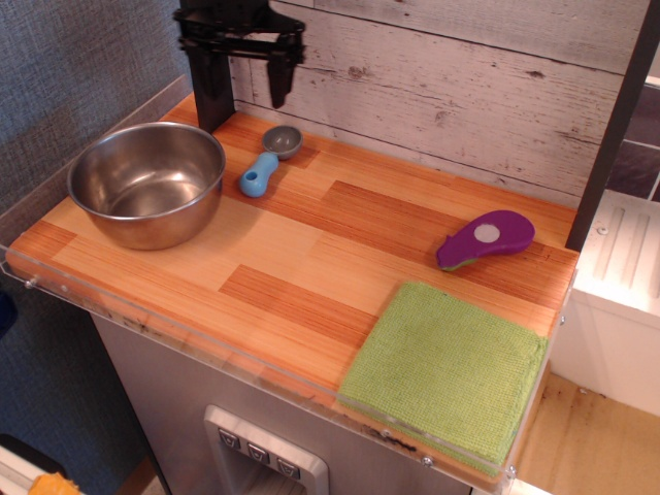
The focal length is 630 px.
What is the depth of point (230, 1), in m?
0.443
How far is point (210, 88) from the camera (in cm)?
50.5
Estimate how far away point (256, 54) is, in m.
0.477
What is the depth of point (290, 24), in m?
0.460
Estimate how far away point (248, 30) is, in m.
0.457
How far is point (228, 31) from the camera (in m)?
0.458
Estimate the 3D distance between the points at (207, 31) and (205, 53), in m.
0.022
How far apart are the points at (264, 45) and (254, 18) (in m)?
0.023
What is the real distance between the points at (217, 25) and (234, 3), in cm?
2.5
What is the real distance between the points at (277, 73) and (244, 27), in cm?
4.1
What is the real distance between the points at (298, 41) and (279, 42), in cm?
1.4
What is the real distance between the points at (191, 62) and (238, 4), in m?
0.067
